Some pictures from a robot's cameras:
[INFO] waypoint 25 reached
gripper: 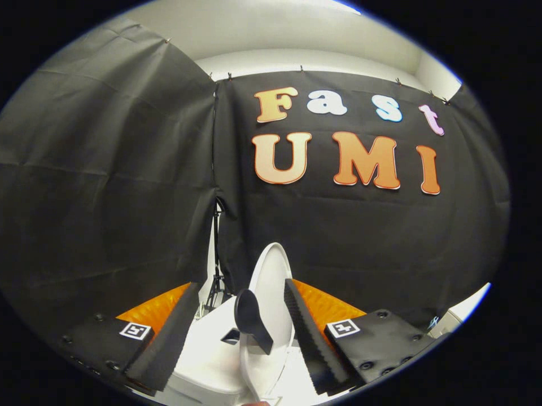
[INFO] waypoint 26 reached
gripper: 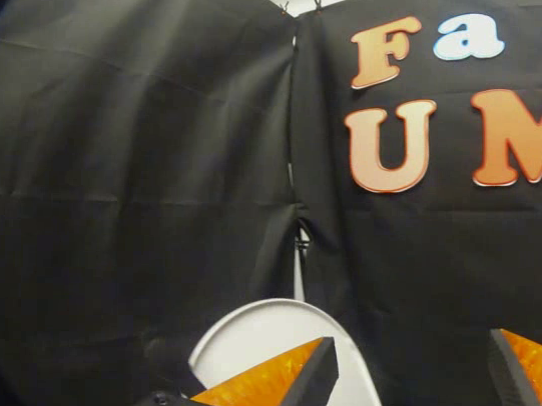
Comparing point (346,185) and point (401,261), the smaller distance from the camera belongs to point (401,261).
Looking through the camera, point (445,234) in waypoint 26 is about 87.1 cm away.
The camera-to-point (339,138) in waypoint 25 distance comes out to 94.8 cm.
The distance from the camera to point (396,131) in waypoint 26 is 102.2 cm.
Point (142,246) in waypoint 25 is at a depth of 57.7 cm.
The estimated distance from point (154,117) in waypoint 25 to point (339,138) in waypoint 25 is 97.0 cm.
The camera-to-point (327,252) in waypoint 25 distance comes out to 93.2 cm.
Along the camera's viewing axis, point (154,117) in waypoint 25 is 63.9 cm out.
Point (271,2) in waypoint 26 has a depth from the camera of 133.3 cm.
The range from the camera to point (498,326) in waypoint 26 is 71.6 cm.
